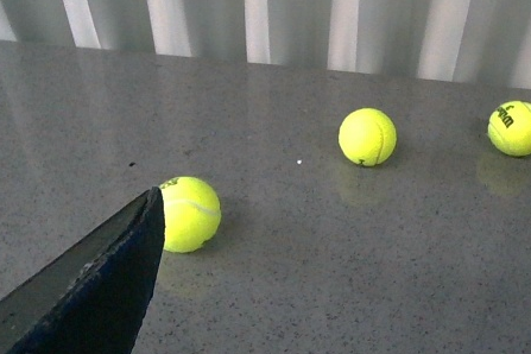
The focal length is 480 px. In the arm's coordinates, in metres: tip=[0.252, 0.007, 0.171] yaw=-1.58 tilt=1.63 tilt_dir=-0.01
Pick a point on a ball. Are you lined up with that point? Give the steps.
Ball: at (367, 131)
Spot straight below the gripper: below the picture
Error right in the picture ≈ 0.059 m
Error up in the picture ≈ 0.382 m
Picture right, in the arm's axes = (cos(yaw), sin(yaw)) = (cos(-1.58), sin(-1.58)) = (-0.009, -1.000)
Picture up, in the arm's axes = (-sin(yaw), cos(yaw)) = (1.000, -0.009)
Move = error right × picture right + error up × picture up = 0.059 × (-0.009, -1.000) + 0.382 × (1.000, -0.009) = (0.381, -0.062) m
New position = tip + move = (0.252, 0.007) + (0.381, -0.062) = (0.633, -0.055) m
Distance to move = √(0.381² + (-0.062)²) = 0.386 m
Lined up (within 0.02 m)? 0.386 ≥ 0.02, so no
